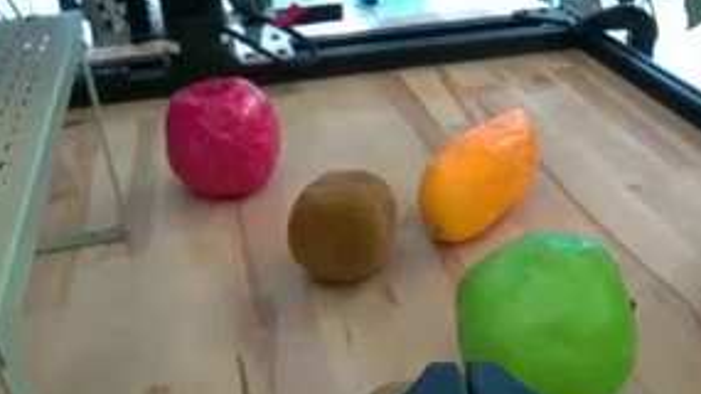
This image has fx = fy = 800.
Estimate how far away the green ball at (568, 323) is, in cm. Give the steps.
Real size ≈ 6.9 cm
Opposite edges: (458, 323), (633, 323)
Size in the image = 633 - 458 = 175 px
Depth = focal length * real size / size in the image = 800 * 6.9 / 175 = 31.5 cm
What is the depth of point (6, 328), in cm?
19.6
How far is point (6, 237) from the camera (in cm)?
22.4
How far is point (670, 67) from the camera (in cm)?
69.2
